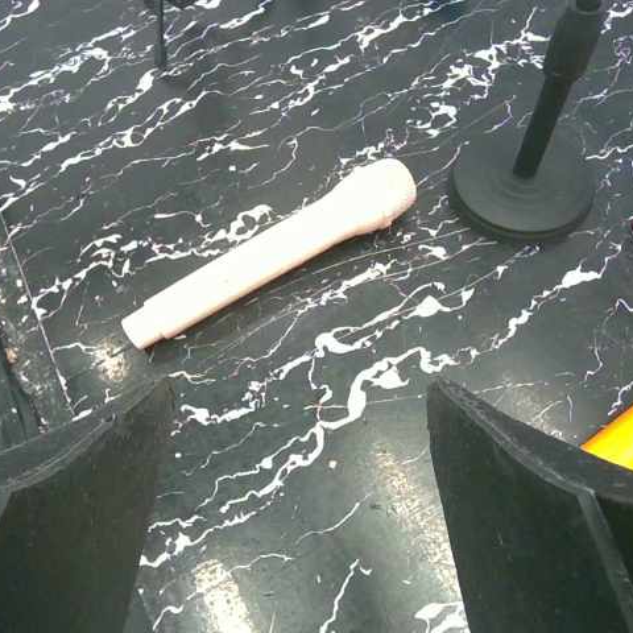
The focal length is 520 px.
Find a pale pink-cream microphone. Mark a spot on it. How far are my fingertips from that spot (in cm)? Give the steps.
Where the fingertips would meet: at (297, 390), depth: about 14.9 cm
Pale pink-cream microphone: at (364, 203), depth: about 37.0 cm
Forward = object depth - fingertip depth = 37.0 - 14.9 = 22.1 cm
Right of the fingertips: about 4.6 cm
Down from the fingertips: about -10.4 cm
Total distance = sqrt(forward^2 + right^2 + down^2) = sqrt(22.1^2 + 4.6^2 + (-10.4)^2) = 24.9 cm
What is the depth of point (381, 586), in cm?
29.3
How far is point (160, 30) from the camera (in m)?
0.54
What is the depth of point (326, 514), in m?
0.31
